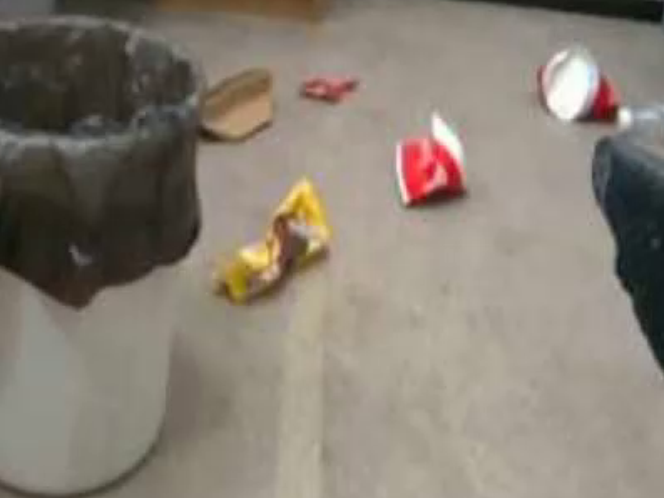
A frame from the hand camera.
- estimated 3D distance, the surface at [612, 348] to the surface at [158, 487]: 21.1 in
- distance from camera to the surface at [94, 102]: 29.7 in
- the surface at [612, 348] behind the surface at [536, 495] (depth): 8.0 in
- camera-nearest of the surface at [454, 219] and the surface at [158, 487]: The surface at [158, 487]
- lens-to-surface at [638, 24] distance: 81.5 in
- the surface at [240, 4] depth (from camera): 71.0 in
